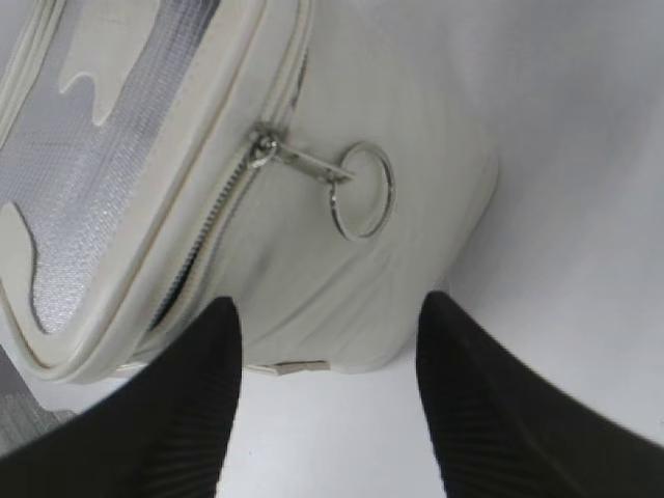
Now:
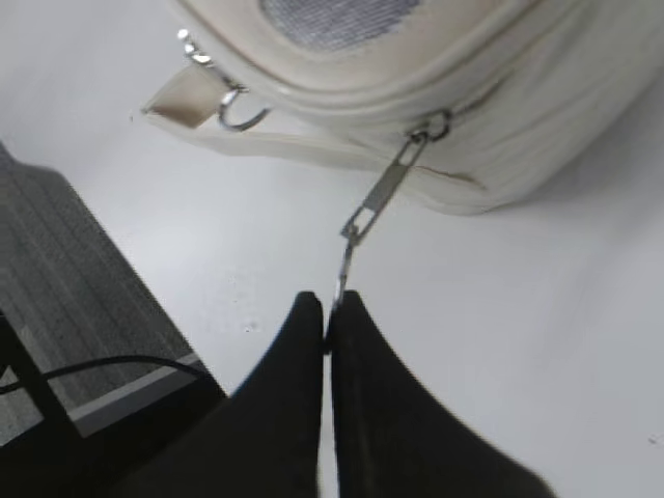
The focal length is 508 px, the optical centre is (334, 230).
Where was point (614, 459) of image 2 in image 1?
out of view
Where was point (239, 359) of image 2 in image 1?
out of view
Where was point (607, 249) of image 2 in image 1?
hidden
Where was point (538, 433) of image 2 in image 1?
out of view
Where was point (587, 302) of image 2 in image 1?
hidden
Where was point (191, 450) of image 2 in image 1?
on the gripper
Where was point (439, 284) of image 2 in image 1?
[332, 438]
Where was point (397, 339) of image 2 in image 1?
out of view
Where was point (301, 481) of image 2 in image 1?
on the gripper
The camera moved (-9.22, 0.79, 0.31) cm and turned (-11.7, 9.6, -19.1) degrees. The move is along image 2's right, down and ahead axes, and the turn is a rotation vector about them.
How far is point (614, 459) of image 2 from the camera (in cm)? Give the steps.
In image 1: out of view, so can't triangulate
Estimated depth ≈ 16.5 cm
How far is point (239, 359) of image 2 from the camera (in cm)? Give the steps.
In image 1: out of view, so can't triangulate
Estimated depth ≈ 22.4 cm
